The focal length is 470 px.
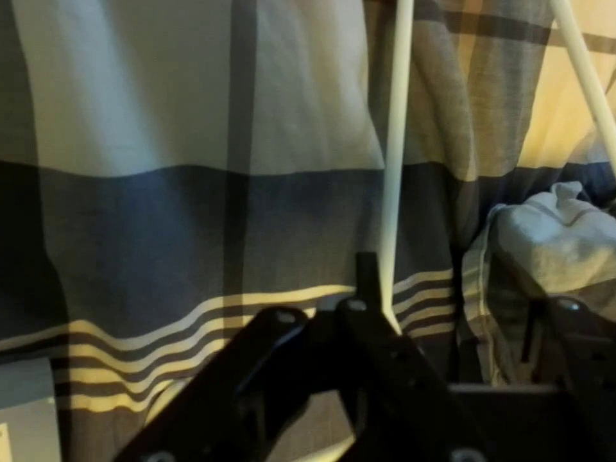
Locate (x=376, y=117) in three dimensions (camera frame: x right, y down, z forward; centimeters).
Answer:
(3.0, -5.0, 20.4)

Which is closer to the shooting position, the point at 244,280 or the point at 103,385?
the point at 103,385

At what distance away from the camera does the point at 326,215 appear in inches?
8.23

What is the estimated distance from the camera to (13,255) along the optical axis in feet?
0.498

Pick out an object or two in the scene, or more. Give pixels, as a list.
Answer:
- hanger [397,135]

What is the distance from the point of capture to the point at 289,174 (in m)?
0.194

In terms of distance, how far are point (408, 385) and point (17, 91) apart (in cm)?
13.2

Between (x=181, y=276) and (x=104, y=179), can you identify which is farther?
(x=181, y=276)

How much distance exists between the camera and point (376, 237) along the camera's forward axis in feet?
0.735

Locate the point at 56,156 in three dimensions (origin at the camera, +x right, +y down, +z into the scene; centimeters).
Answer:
(-7.5, -2.2, 14.7)

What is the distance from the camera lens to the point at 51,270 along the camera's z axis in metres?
0.159

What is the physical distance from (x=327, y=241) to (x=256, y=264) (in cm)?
3.5

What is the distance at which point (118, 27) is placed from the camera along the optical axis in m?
0.144

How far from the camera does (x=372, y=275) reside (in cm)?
14.4

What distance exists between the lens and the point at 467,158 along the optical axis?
0.231 metres

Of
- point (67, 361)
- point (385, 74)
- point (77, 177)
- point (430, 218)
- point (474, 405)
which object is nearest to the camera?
point (474, 405)

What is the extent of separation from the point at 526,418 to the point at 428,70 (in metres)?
0.164

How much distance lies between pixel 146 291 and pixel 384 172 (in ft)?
0.368
